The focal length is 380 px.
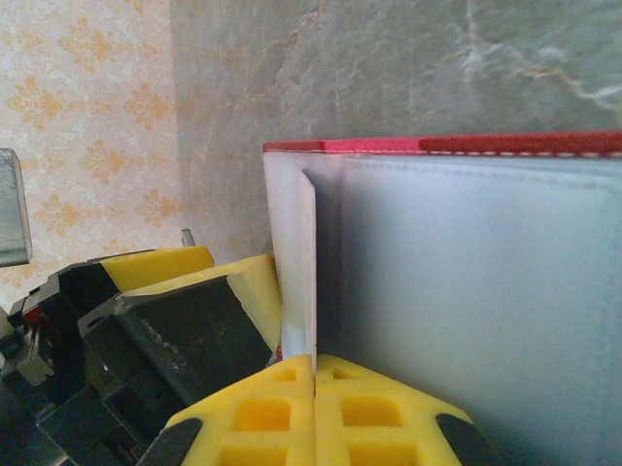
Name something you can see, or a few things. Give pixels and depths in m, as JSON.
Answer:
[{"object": "red card holder", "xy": [436, 146], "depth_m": 0.076}]

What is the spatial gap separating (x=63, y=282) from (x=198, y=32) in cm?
21.4

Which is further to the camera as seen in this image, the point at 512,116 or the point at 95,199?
the point at 95,199

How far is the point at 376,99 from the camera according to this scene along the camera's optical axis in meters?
0.096

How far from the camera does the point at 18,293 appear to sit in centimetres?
52.5

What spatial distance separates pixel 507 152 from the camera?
2.44 inches

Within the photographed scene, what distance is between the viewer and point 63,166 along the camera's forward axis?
48.9 centimetres

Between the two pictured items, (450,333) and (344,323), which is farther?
(344,323)

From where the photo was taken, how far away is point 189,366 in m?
0.124

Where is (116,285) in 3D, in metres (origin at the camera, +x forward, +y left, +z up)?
(0.214, 0.113, -0.032)

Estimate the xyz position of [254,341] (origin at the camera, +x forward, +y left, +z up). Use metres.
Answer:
(0.139, 0.022, -0.041)

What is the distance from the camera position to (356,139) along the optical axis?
10.5 cm

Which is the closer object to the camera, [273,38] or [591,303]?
[591,303]

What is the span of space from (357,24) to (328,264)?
6.7cm

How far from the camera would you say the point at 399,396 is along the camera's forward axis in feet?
0.229

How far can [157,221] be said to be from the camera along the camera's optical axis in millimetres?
566

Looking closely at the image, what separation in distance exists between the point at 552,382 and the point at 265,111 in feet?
0.496

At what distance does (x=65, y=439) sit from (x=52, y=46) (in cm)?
47.9
